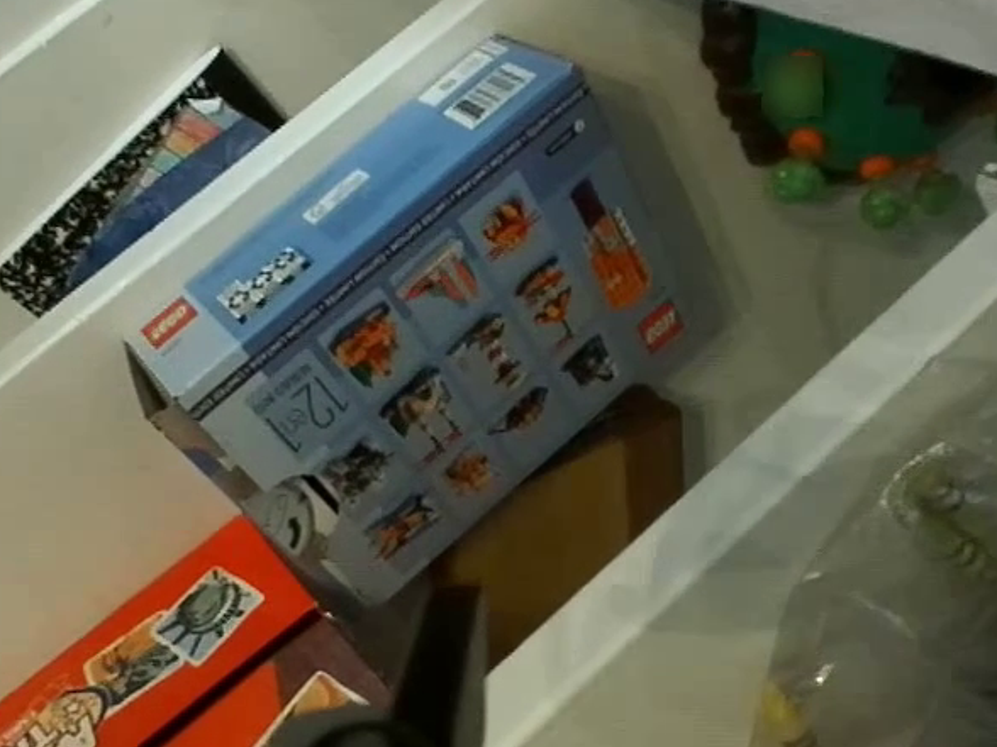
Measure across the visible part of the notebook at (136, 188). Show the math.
Actual span ≈ 18.6 cm
Opposite edges: (12, 301), (252, 83)
Apparent span = sqrt((252 - 12)^2 + (301 - 83)^2) = 324 px
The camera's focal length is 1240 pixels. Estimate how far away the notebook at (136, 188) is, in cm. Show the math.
Distance = focal length * actual span / apparent span = 1240 * 18.6 / 324 = 71.2 cm
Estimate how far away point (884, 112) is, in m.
0.56
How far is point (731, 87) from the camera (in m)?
0.56
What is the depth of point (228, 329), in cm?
43.8
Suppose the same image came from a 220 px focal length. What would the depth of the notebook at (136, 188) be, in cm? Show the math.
Distance = focal length * actual span / apparent span = 220 * 18.6 / 324 = 12.6 cm
